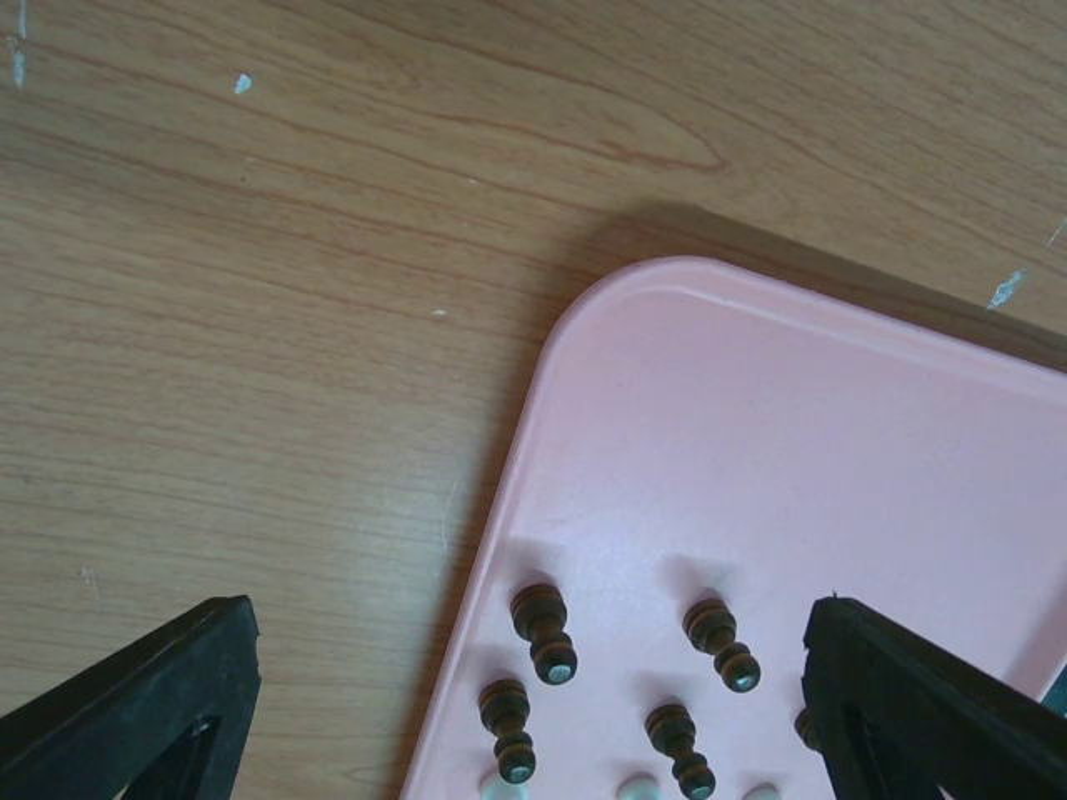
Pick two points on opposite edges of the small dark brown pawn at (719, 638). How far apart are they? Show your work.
True span: about 2.8 cm
Endpoints: (694, 605), (754, 685)
Span in the image = sqrt((754 - 694)^2 + (685 - 605)^2) = 100 px
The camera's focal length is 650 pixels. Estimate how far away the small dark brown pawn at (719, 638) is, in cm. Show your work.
Distance = focal length * true span / span in the image = 650 * 2.8 / 100 = 18.2 cm
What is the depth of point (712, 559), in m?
0.197
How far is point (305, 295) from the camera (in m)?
0.150
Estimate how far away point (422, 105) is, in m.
0.141
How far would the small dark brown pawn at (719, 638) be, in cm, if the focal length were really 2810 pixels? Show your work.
Distance = focal length * true span / span in the image = 2810 * 2.8 / 100 = 78.7 cm
